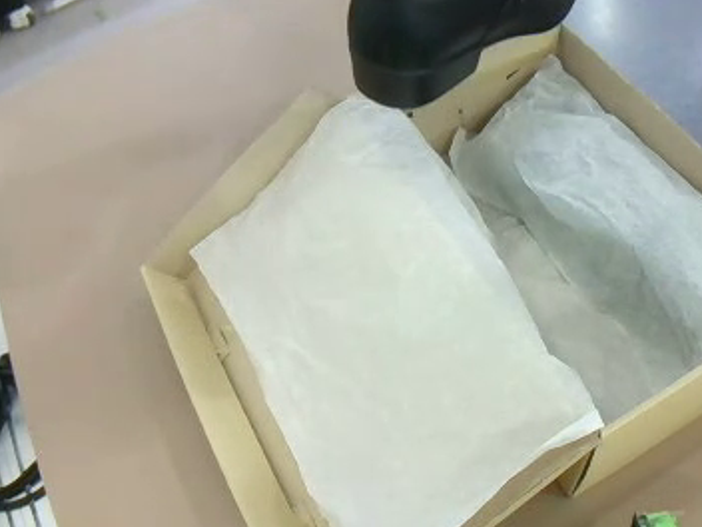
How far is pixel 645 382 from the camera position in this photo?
47.9cm

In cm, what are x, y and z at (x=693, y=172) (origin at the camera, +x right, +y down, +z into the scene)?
(23.5, -6.6, 46.3)

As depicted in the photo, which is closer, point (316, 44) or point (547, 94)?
point (547, 94)

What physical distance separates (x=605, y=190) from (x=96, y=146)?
575 millimetres

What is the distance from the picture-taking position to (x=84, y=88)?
892 millimetres

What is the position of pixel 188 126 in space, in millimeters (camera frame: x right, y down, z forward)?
(-180, -150, 779)

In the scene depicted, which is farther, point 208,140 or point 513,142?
point 208,140

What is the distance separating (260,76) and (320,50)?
0.07 m

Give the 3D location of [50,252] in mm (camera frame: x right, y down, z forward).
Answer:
(-317, -15, 725)

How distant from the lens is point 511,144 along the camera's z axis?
54.7 cm

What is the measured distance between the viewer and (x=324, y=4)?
84.5cm

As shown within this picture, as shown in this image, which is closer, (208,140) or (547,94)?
(547,94)

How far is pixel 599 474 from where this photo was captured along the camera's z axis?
437mm

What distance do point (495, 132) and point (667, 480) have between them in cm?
29.0

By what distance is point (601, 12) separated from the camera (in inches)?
77.79

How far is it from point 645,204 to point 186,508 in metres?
0.41

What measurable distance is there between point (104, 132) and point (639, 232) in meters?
0.61

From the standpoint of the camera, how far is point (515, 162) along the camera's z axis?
54.2 cm

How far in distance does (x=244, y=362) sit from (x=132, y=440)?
0.12 metres

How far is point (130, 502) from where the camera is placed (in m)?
0.54

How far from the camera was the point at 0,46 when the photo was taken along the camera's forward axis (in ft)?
8.01
